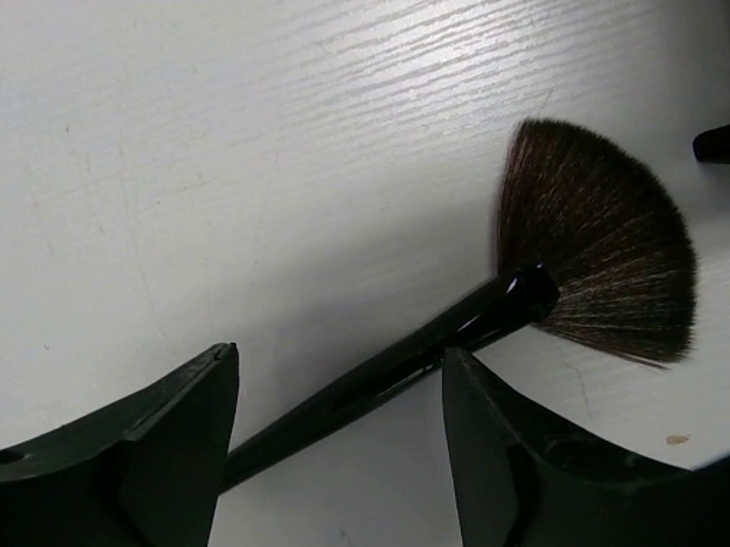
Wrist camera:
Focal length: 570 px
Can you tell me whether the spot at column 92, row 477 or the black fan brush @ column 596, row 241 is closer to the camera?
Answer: The spot at column 92, row 477 is closer.
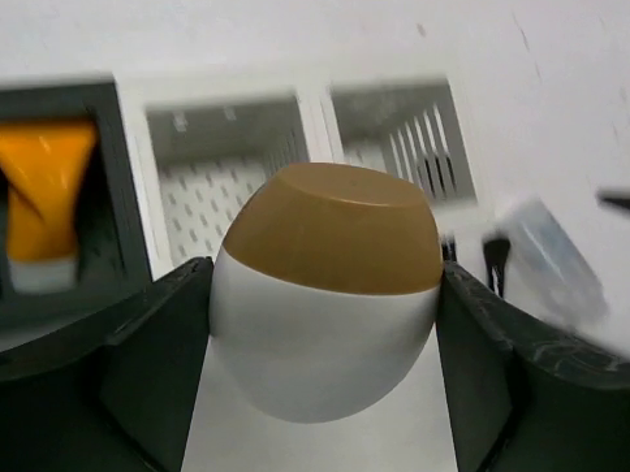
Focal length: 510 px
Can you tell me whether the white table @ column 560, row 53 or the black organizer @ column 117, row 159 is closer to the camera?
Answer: The black organizer is closer.
